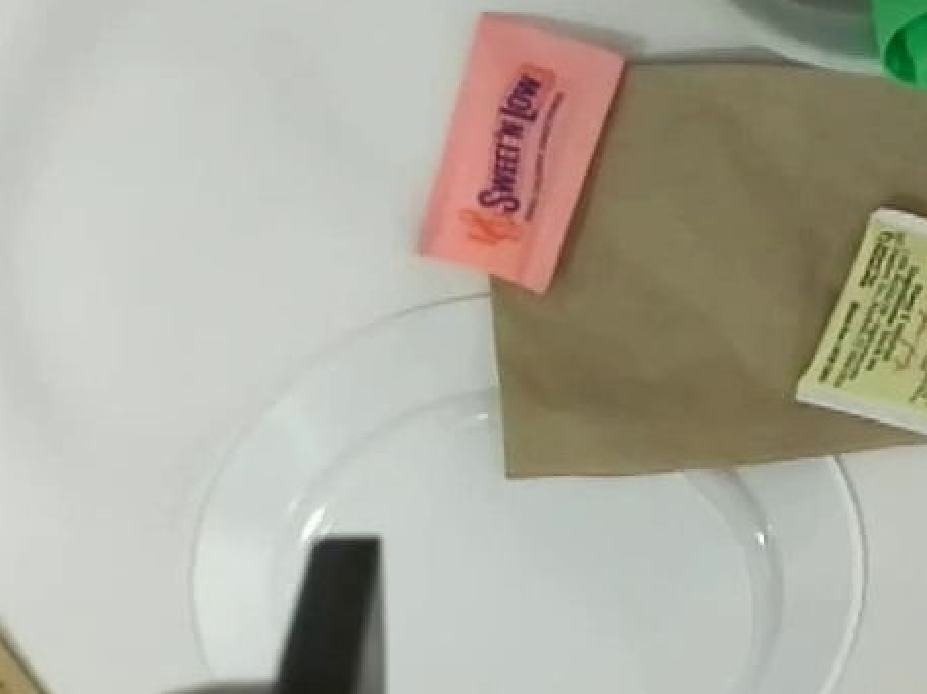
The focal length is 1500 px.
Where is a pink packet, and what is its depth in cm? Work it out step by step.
Pixel: (538, 80)
Opposite edges: (478, 268), (554, 35)
Size in pixels = √((554 − 478)² + (268 − 35)²) = 245 px
Real size ≈ 5.9 cm
Depth = focal length × real size ÷ size in pixels = 1500 × 5.9 ÷ 245 = 36.1 cm
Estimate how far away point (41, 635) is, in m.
0.423
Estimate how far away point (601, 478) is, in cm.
40.2
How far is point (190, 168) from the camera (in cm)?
36.0
